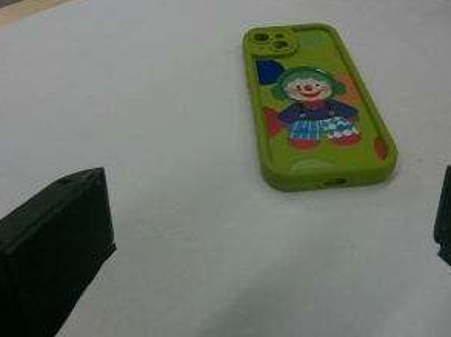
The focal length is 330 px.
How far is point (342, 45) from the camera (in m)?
0.25
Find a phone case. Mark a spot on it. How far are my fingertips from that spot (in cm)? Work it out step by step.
Where the fingertips would meet: at (276, 173), depth ≈ 11.2 cm
Phone case: at (327, 146), depth ≈ 18.9 cm
Ahead = object depth - fingertip depth = 18.9 - 11.2 = 7.7 cm
Right of the fingertips ≈ 3.6 cm
Down from the fingertips ≈ -1.0 cm
Straight-line distance = √(ahead² + right² + down²) = √(7.7² + 3.6² + (-1.0)²) = 8.6 cm
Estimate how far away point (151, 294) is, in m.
0.15
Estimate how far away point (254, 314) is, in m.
0.14
